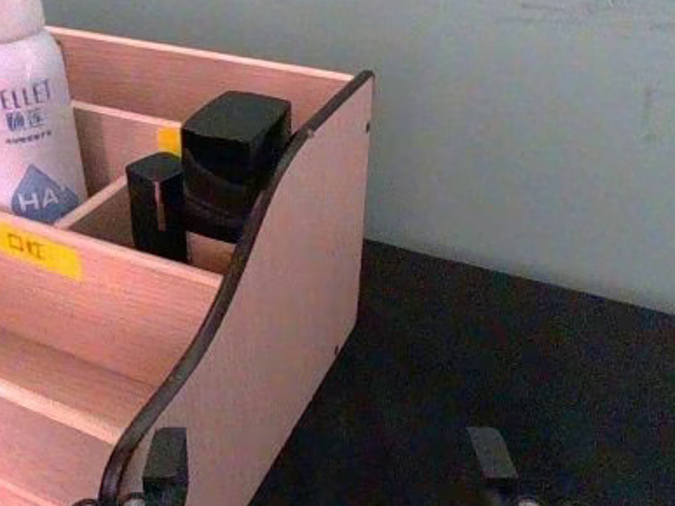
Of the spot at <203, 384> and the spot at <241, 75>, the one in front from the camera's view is the spot at <203, 384>.
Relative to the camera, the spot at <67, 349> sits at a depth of 272 millimetres.
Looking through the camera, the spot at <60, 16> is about 443 millimetres away.
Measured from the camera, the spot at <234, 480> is 251 millimetres away.
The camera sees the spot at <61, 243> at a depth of 237 millimetres.
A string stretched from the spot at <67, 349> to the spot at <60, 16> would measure 273 millimetres.
